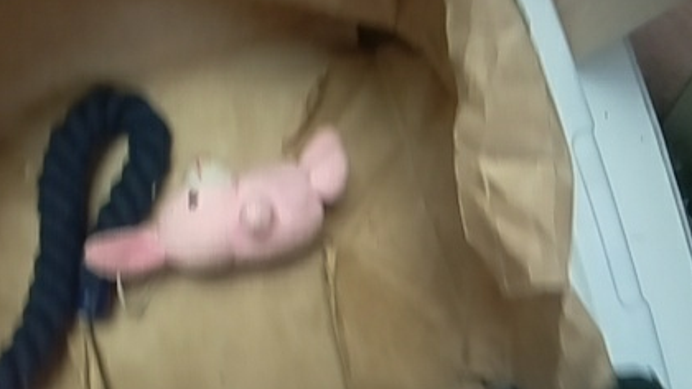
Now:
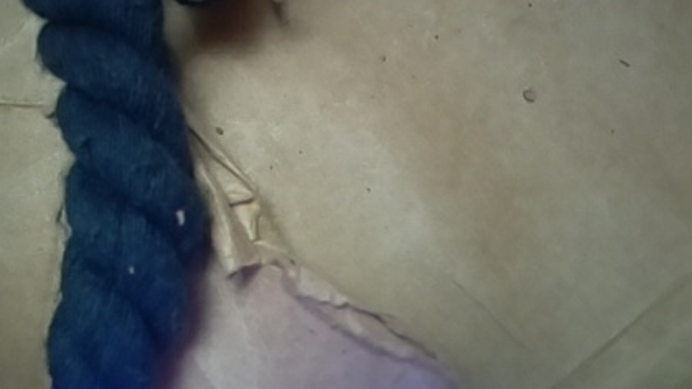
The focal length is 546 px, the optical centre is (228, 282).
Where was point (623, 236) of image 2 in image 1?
out of view
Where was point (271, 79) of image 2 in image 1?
[106, 344]
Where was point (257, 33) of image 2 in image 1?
[107, 326]
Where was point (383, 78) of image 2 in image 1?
[145, 357]
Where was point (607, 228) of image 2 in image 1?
out of view
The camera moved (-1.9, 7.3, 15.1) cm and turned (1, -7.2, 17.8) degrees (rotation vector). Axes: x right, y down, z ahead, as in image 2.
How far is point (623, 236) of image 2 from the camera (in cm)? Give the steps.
Same point in image 1: out of view, so can't triangulate
Depth ~ 8.0 cm
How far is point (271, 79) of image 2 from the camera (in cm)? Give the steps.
Same point in image 1: (106, 344)
Lens distortion: small
Corrected for the turn = (106, 344) rotated by (-1, 7.2, -17.8) degrees = (201, 376)
Disparity in y = 376 - 79 = 297 px
Pixels from centre = 376 - 282 = 94 px
Depth = (focal length * move down - pixels from centre * move ahead) / disparity = (546 * 7.3 - 94 * 15.1) / 297 = (3985.8 - 1419.4) / 297 = 2566.4 / 297 = 8.6 cm
